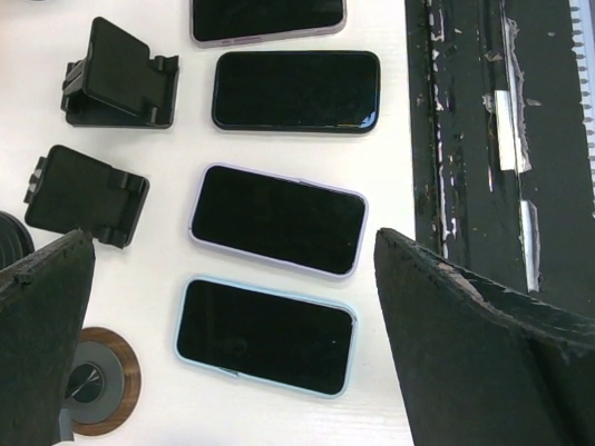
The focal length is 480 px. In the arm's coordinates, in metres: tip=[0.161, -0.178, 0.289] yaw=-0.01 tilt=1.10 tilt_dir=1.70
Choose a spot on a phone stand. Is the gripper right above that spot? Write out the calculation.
Phone stand: at (120, 85)
Going straight down, the gripper lands at: (318, 264)
Offset right in the image ≈ -0.157 m
Offset up in the image ≈ 0.151 m
Image right, in the arm's axes = (cos(yaw), sin(yaw)) = (cos(-0.01), sin(-0.01)) = (1.000, -0.010)
Image up, in the arm's axes = (-sin(yaw), cos(yaw)) = (0.010, 1.000)
Move = offset right * image right + offset up * image up = -0.157 * (1.000, -0.010) + 0.151 * (0.010, 1.000) = (-0.155, 0.153) m
Target = tip + move = (0.161, -0.178) + (-0.155, 0.153) = (0.006, -0.025) m
Length of the move = sqrt((-0.155)^2 + 0.153^2) = 0.218 m
Lined up (within 0.02 m)? 0.218 >= 0.02, so no
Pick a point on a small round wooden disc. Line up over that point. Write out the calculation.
Small round wooden disc: at (100, 335)
Going straight down, the gripper lands at: (318, 264)
Offset right in the image ≈ -0.200 m
Offset up in the image ≈ -0.063 m
Image right, in the arm's axes = (cos(yaw), sin(yaw)) = (cos(-0.01), sin(-0.01)) = (1.000, -0.010)
Image up, in the arm's axes = (-sin(yaw), cos(yaw)) = (0.010, 1.000)
Move = offset right * image right + offset up * image up = -0.200 * (1.000, -0.010) + (-0.063) * (0.010, 1.000) = (-0.201, -0.061) m
Target = tip + move = (0.161, -0.178) + (-0.201, -0.061) = (-0.040, -0.239) m
Length of the move = sqrt((-0.201)^2 + (-0.061)^2) = 0.210 m
Lined up before moving (within 0.02 m)? 0.210 >= 0.02, so no
